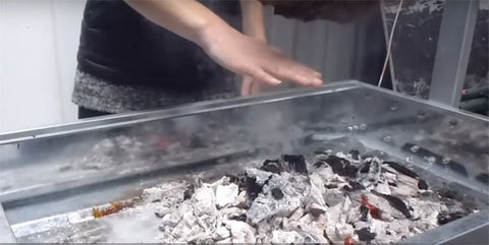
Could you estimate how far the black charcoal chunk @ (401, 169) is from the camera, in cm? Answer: Approximately 115.3 centimetres.
